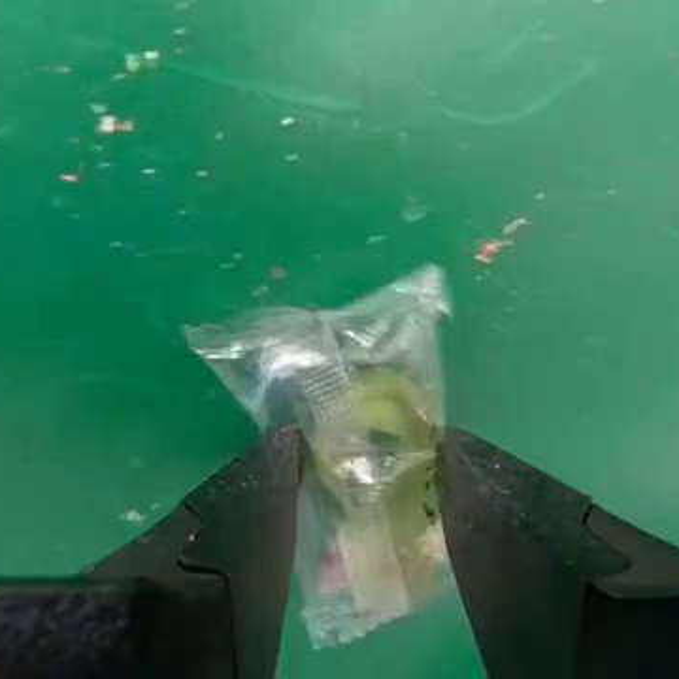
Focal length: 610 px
What is the distance that the fingertips are from the candy seen at [344, 444]?
0.006 m.
